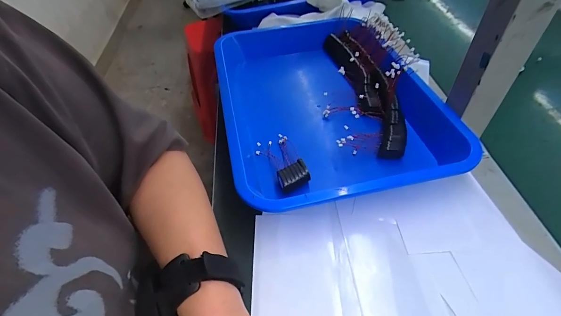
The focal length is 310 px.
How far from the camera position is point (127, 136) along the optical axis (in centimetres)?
27.1

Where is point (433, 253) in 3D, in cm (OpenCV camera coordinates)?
(14.9, 9.3, 29.8)

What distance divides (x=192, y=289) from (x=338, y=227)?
0.513 feet

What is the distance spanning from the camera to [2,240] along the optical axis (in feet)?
0.56

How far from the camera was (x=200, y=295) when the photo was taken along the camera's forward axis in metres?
0.23

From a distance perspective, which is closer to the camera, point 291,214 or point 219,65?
point 291,214

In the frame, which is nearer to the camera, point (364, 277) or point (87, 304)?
point (87, 304)

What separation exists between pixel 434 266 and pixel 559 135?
0.27m

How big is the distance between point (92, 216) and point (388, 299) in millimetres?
259

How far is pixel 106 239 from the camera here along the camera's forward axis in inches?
9.98

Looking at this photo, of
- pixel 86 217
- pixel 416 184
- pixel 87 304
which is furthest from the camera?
pixel 416 184

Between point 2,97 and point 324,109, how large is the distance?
34.5cm

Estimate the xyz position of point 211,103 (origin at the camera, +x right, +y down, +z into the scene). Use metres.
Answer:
(-0.279, -0.222, 1.242)

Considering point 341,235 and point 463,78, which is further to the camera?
point 463,78

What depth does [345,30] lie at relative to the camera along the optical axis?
535 millimetres

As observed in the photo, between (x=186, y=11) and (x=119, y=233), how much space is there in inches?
97.12

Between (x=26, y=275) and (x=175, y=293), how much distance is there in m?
0.10

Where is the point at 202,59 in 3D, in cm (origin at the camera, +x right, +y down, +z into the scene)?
(-29.9, -37.5, 117.1)

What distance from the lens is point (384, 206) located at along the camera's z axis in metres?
0.33

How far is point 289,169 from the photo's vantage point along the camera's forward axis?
35.1 cm

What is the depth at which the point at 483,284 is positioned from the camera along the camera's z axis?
0.910ft

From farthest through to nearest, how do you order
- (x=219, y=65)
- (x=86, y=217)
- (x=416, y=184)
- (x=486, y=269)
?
(x=219, y=65)
(x=416, y=184)
(x=486, y=269)
(x=86, y=217)

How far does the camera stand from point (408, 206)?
1.082ft
